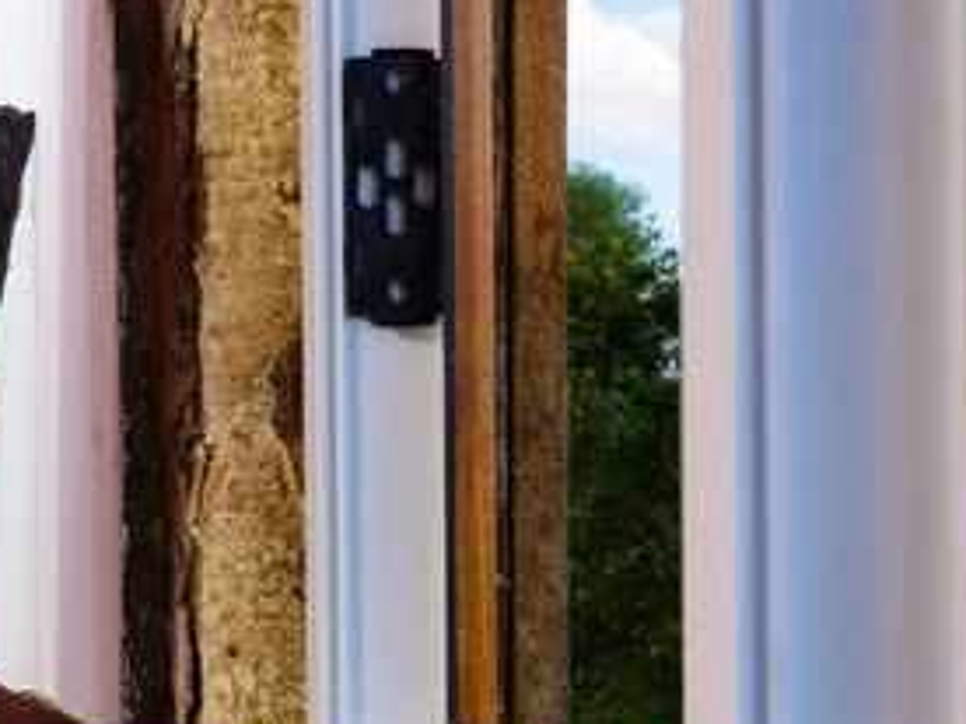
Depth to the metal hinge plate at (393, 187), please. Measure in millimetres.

About 1327mm.

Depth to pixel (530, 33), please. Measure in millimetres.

About 1281mm.

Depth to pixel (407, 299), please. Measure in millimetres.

About 1328mm.

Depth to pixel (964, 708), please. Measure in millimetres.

About 899mm.

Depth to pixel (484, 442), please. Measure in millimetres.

About 1316mm.

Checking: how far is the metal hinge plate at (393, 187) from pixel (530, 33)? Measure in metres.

About 0.096m.

